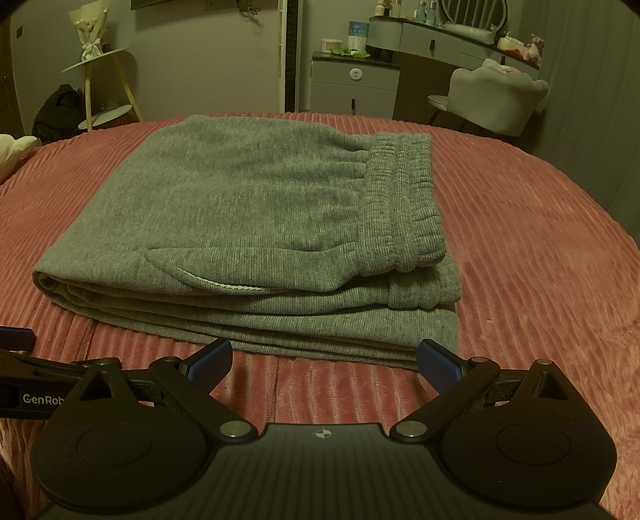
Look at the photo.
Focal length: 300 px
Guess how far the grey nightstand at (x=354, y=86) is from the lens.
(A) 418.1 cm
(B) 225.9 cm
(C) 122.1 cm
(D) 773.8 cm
C
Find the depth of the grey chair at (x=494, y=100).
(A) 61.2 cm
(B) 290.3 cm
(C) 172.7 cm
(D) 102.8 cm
D
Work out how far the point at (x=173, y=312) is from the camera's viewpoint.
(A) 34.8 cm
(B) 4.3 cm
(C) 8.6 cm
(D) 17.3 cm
D
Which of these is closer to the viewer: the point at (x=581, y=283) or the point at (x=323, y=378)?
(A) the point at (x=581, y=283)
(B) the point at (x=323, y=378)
B
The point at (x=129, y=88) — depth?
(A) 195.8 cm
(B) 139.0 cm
B
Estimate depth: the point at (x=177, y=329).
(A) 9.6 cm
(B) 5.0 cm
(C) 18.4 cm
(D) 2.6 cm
C
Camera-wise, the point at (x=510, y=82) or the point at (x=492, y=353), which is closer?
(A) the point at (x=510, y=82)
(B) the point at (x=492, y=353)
B
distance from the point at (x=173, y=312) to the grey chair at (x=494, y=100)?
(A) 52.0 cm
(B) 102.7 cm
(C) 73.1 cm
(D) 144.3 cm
D
